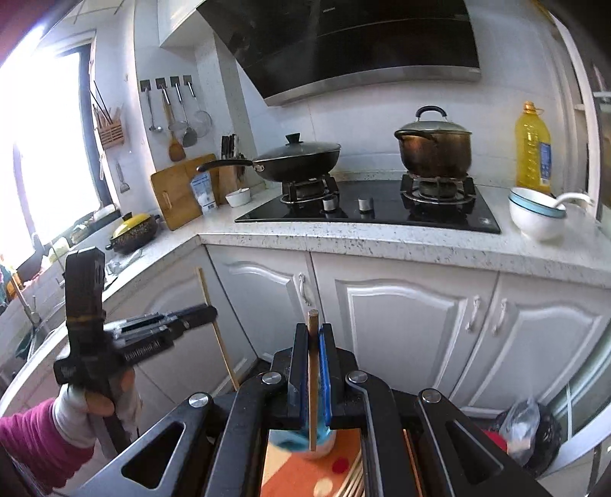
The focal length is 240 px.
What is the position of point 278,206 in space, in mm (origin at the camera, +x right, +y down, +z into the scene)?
(-100, -225, 787)

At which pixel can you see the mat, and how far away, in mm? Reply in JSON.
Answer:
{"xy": [306, 474], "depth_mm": 306}

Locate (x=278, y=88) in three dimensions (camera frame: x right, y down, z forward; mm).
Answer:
(-124, -773, 767)

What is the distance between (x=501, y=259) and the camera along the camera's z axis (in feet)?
1.059

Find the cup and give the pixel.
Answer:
(306, 440)

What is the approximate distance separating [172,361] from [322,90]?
119.9cm

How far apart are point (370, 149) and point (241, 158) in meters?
0.572

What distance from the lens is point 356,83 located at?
0.662 m

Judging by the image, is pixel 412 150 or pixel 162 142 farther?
pixel 162 142

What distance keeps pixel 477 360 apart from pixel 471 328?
13.3 centimetres

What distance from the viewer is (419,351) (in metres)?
0.580

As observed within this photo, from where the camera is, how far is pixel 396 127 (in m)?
0.759

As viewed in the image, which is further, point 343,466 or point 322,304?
point 322,304

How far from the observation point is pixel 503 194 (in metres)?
0.578

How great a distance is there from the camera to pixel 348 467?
30.4cm

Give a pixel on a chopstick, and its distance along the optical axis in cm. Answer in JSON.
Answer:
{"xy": [313, 367], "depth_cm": 11.8}

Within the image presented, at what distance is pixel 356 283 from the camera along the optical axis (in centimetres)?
57.2

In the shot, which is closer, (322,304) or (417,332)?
(417,332)

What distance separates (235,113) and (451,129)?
100.0cm

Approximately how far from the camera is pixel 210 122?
97.0 cm
